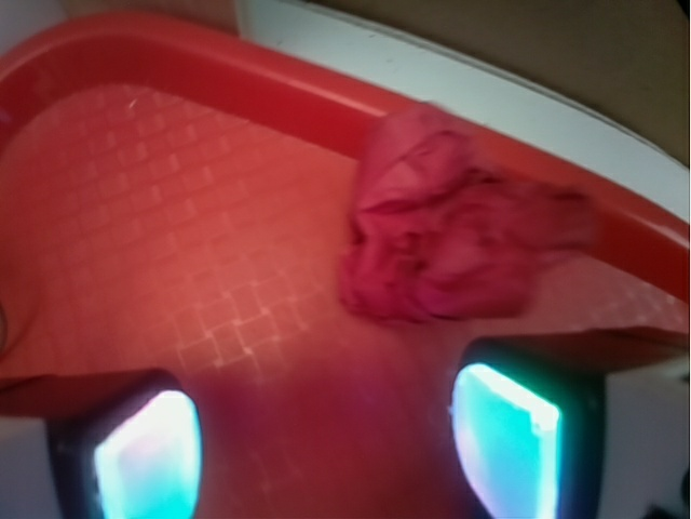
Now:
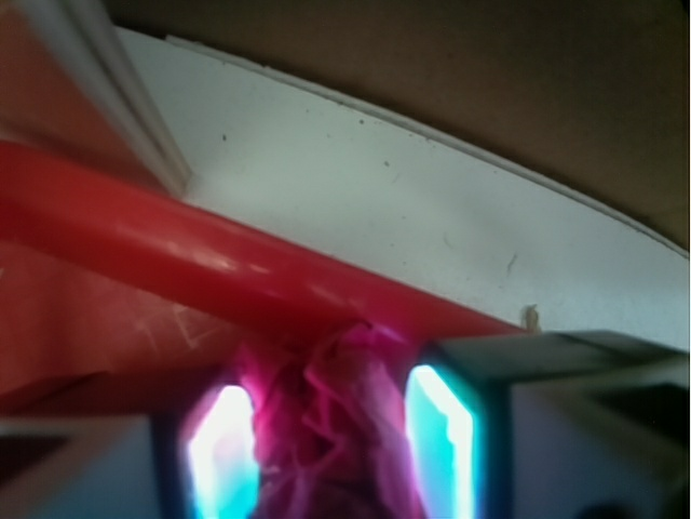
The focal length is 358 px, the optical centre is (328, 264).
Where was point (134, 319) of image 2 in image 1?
[221, 127]
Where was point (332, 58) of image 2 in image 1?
out of view
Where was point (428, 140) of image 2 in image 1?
[422, 46]
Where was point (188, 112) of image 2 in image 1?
[260, 25]
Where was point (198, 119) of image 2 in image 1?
[266, 29]
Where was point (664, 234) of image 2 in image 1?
[616, 119]
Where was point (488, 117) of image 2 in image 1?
[460, 22]
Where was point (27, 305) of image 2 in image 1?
[153, 117]
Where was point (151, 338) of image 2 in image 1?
[231, 139]
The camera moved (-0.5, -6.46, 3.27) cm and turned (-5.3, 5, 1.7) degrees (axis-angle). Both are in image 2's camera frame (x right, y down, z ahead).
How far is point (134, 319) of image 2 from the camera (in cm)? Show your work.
Match in image 1: (221, 127)
Lens distortion: small
Corrected for the turn = (221, 127) rotated by (5.3, -5, -1.7) degrees = (176, 86)
Disparity in y = 86 - 319 = -233 px
Pixels from centre = 86 - 264 = -178 px
Depth = (focal length * move down - pixels from centre * move ahead) / disparity = (358 * (-6.46) - (-178) * 3.27) / (-233) = (-2312.68 - (-582.06)) / (-233) = -1730.62 / (-233) = 7.4 cm
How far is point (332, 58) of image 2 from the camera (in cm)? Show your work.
Match in image 1: out of view, so can't triangulate
Depth: about 8.3 cm
